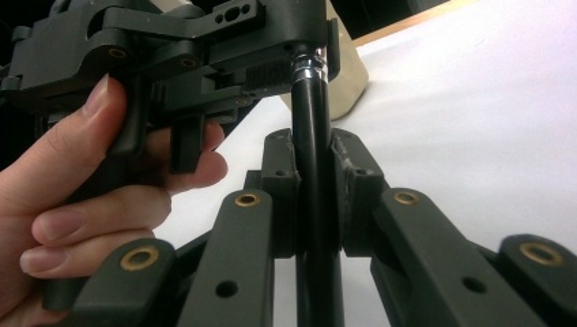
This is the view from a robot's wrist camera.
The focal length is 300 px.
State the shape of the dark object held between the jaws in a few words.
Long, straight cylinder
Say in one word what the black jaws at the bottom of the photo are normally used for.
Gripping
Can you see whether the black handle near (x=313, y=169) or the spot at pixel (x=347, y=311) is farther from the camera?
spot at pixel (x=347, y=311)
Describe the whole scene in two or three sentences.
A black gripper at the bottom of the view has its two jaws closed around a dark rod with a shiny metallic band near its top. On the left, a hand is holding another black mechanical device with brass-coloured fittings. A plain white surface fills much of the right side, with a darker background at the top.
